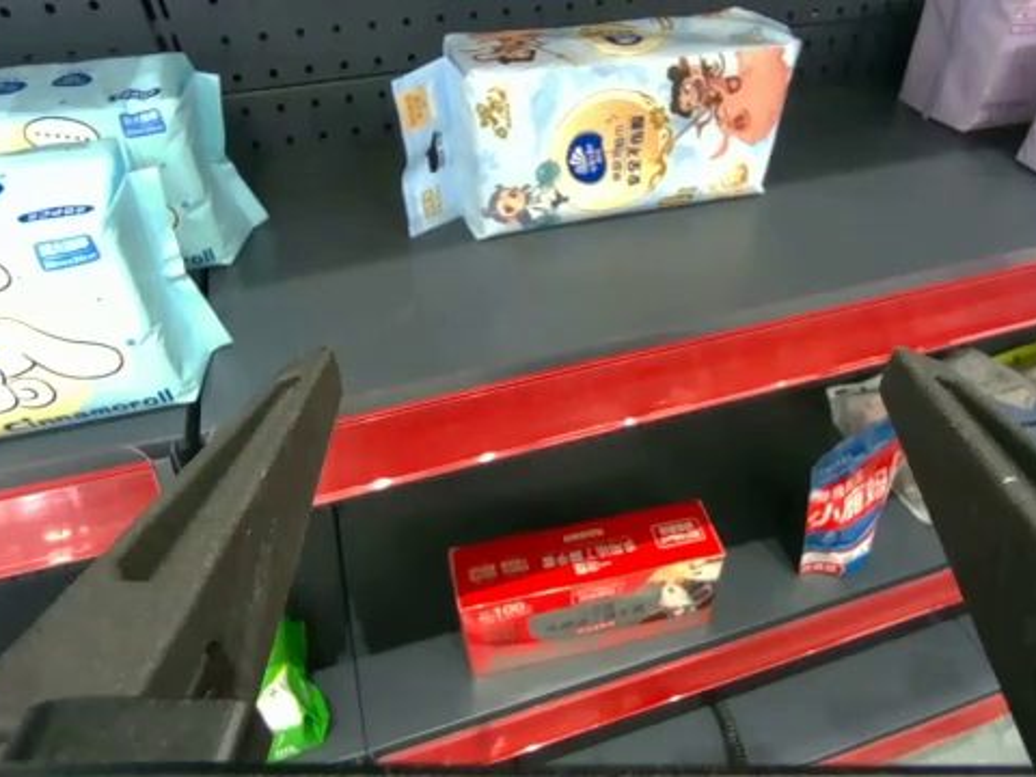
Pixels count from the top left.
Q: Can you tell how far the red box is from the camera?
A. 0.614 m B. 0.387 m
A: A. 0.614 m
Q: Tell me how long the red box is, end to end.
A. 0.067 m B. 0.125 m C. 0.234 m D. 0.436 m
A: C. 0.234 m
